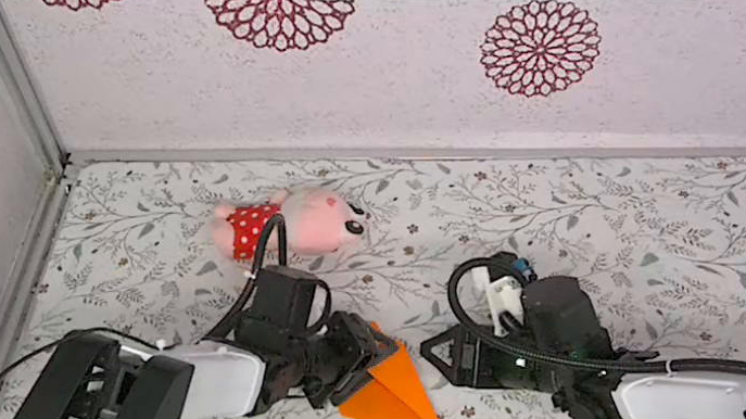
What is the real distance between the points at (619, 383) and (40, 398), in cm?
45.6
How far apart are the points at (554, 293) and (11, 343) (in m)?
0.719
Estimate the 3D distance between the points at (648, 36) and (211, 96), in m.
0.636
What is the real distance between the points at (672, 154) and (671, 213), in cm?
12.8
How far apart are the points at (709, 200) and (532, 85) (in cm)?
31.1
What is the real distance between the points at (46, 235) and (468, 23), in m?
0.680
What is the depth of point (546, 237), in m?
1.147
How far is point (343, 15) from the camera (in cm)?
110.9
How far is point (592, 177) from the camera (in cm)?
122.2
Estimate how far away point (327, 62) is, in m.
1.156
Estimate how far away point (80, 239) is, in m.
1.146
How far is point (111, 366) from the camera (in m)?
0.571
